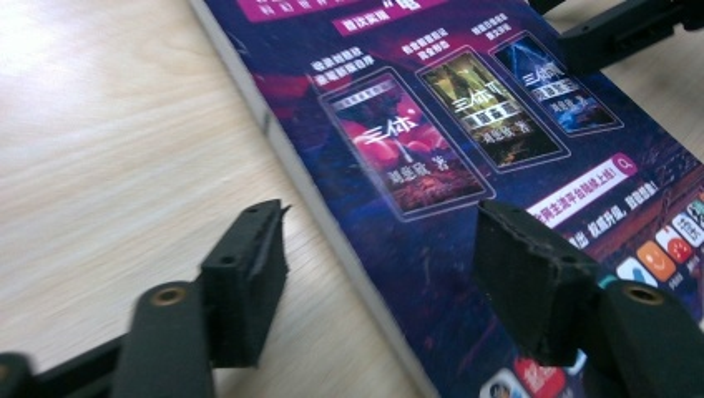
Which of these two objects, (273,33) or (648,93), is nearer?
(273,33)

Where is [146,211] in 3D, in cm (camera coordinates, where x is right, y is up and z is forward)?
(-6.3, -0.4, 11.0)

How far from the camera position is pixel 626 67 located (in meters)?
0.218

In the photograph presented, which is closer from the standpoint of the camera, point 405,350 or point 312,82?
point 405,350

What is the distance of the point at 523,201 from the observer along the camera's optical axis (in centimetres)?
13.0

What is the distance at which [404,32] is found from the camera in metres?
0.167

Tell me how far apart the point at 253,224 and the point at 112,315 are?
5.1cm

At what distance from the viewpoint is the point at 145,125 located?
0.409 ft

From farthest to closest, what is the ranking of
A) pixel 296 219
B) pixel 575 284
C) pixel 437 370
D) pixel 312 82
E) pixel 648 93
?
pixel 648 93 → pixel 312 82 → pixel 296 219 → pixel 437 370 → pixel 575 284

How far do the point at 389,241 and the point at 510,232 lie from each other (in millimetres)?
32

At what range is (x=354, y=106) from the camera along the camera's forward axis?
0.139 m

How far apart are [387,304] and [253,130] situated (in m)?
0.079

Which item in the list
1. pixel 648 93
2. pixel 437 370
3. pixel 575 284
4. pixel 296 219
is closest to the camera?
pixel 575 284

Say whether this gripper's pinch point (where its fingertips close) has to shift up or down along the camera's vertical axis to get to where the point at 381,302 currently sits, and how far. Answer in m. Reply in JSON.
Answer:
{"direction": "down", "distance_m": 0.023}

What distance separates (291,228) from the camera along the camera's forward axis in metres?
0.119

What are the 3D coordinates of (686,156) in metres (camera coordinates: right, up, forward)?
(0.153, 0.020, 0.164)

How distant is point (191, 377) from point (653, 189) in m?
0.182

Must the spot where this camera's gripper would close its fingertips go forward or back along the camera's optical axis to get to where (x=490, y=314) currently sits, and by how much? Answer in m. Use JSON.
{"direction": "back", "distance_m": 0.019}

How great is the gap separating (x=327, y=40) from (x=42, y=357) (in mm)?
141

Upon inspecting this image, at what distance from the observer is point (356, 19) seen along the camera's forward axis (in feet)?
0.540

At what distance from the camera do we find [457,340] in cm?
9.0

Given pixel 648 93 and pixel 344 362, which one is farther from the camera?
pixel 648 93

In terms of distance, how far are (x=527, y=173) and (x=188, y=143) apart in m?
0.127

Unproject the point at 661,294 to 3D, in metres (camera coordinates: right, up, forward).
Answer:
(0.053, -0.016, 0.061)

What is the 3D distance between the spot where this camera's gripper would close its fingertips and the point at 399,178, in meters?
0.021

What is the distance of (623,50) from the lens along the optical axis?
0.533 feet

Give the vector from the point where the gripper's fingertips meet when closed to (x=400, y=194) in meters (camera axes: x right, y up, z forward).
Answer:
(0.007, 0.009, 0.009)
